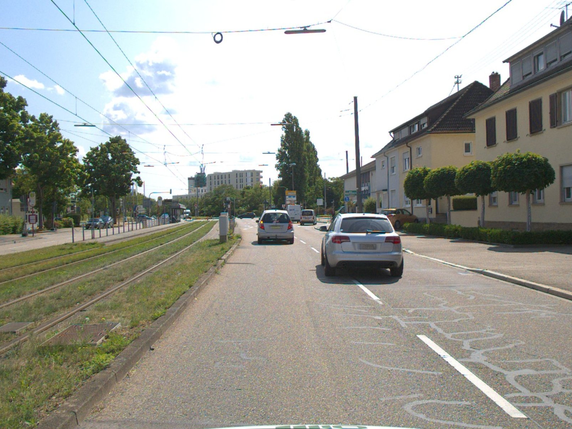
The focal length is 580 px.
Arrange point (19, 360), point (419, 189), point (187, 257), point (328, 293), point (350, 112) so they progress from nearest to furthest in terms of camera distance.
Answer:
point (19, 360), point (328, 293), point (187, 257), point (419, 189), point (350, 112)

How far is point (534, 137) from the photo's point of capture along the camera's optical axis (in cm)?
2692

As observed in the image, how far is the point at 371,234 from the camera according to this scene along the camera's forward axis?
1267cm

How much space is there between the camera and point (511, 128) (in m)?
28.9

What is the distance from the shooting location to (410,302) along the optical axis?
9834 mm

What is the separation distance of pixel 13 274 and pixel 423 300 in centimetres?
1148

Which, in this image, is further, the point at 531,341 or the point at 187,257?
the point at 187,257

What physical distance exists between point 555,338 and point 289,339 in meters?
3.28

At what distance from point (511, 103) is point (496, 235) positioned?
354 inches

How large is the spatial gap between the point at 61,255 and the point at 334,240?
1456 cm

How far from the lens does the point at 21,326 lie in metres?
8.20

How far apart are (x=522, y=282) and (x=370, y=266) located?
327cm

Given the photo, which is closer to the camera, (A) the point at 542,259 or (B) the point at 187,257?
(A) the point at 542,259

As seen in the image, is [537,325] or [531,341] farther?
[537,325]

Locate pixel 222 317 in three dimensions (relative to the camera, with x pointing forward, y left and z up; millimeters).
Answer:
(8471, 926, -1442)

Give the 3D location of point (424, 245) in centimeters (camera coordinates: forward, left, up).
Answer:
(2286, -549, -119)

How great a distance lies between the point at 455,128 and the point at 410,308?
35.4 m

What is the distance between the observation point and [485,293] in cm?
1080

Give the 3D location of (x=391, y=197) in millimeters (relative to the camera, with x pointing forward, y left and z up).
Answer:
(54136, -9928, 1559)

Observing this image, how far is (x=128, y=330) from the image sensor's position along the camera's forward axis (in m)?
7.45

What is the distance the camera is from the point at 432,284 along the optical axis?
40.3ft

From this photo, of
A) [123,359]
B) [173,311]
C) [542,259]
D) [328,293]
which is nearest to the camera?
[123,359]

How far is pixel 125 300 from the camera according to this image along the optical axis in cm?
1032
